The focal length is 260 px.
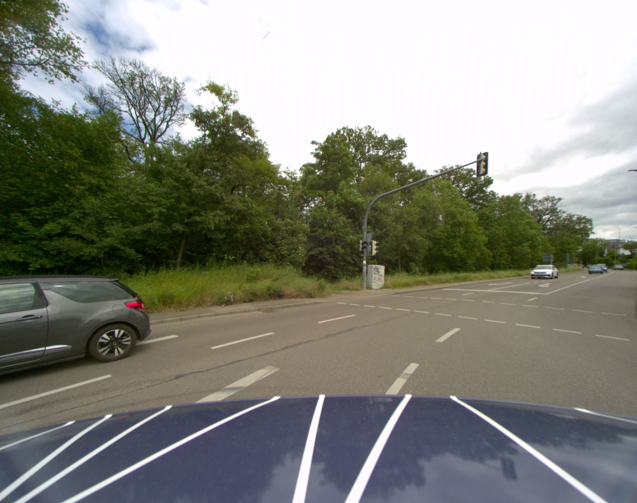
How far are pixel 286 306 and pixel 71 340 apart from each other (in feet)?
21.8

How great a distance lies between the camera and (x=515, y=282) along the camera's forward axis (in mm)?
23125

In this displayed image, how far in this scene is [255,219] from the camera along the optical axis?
44.0 ft

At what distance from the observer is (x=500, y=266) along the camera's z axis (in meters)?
43.0

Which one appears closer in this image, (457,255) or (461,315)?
(461,315)

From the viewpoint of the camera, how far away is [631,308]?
9866 mm

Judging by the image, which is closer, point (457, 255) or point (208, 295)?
point (208, 295)

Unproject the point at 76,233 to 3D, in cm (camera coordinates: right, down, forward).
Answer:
(-869, -64, 939)

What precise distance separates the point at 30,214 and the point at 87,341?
9428 millimetres

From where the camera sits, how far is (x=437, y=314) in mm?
8486

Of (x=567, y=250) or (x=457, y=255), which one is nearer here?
(x=457, y=255)

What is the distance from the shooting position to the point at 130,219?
497 inches

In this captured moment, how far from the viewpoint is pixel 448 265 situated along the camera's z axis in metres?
35.2

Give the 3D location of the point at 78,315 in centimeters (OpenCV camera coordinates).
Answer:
(-369, 99, 395)

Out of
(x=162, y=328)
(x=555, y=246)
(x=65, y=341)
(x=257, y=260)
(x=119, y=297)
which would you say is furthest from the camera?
(x=555, y=246)

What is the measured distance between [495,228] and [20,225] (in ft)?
170

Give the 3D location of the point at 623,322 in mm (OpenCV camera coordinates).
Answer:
(9140, 2133, 7357)

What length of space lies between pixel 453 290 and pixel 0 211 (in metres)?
22.0

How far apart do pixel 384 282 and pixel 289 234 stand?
6775 millimetres

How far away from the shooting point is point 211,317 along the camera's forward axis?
26.4ft

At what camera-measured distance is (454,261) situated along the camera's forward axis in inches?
1347

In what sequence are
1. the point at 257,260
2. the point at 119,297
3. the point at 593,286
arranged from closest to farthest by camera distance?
the point at 119,297, the point at 257,260, the point at 593,286

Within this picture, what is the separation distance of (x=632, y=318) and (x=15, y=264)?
67.8ft
